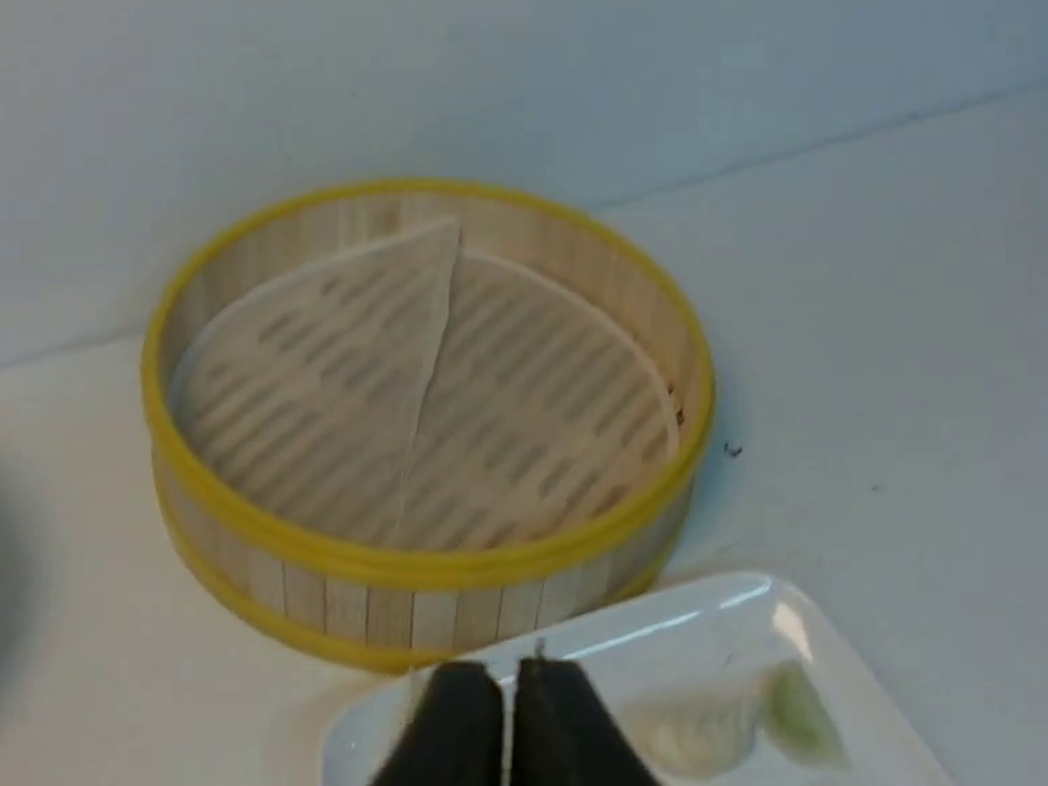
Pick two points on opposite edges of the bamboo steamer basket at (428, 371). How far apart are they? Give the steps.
Actual size ≈ 25.1 cm
Edges: (154, 469), (710, 365)
Size in pixels = √((710 - 154)² + (469 - 365)²) = 566 px
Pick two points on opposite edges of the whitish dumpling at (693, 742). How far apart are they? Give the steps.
Actual size ≈ 3.1 cm
Edges: (690, 702), (697, 778)
Size in pixels = √((697 - 690)² + (778 - 702)²) = 76 px
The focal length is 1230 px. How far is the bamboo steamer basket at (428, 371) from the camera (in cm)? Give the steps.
Distance = focal length · actual size / size in pixels = 1230 · 25.1 / 566 = 54.5 cm
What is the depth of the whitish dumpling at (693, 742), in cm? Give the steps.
Distance = focal length · actual size / size in pixels = 1230 · 3.1 / 76 = 50.2 cm
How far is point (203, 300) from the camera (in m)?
0.600
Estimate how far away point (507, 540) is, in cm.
53.8
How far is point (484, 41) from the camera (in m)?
0.633
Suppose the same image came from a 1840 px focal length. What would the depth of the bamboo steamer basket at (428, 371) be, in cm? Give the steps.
Distance = focal length · actual size / size in pixels = 1840 · 25.1 / 566 = 81.6 cm
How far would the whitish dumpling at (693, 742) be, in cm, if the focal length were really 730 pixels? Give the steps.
Distance = focal length · actual size / size in pixels = 730 · 3.1 / 76 = 29.8 cm
